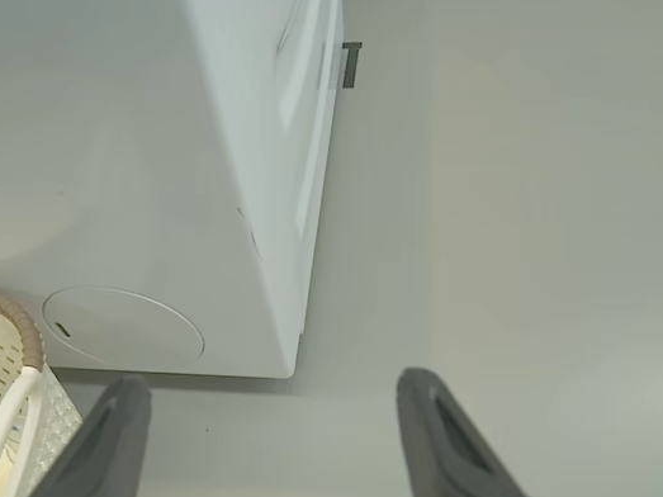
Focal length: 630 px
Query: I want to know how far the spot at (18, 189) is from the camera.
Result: ~0.300 m
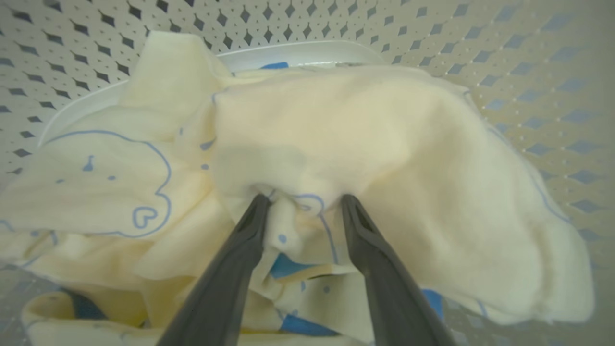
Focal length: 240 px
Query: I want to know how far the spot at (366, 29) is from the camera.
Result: ~0.122 m
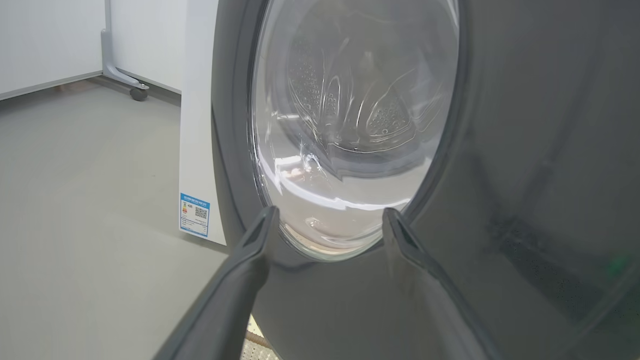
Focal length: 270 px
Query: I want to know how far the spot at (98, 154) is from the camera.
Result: ~0.783 m
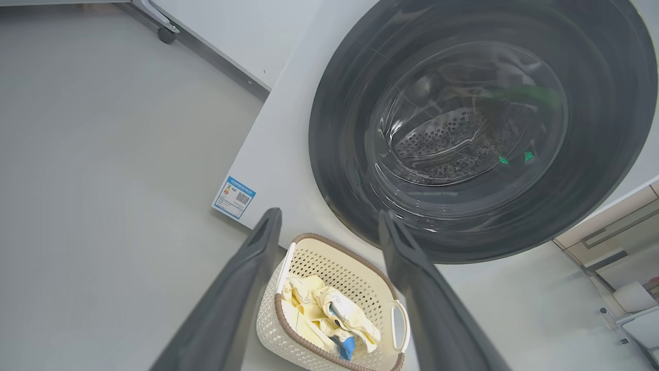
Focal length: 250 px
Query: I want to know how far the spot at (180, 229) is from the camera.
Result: ~0.527 m
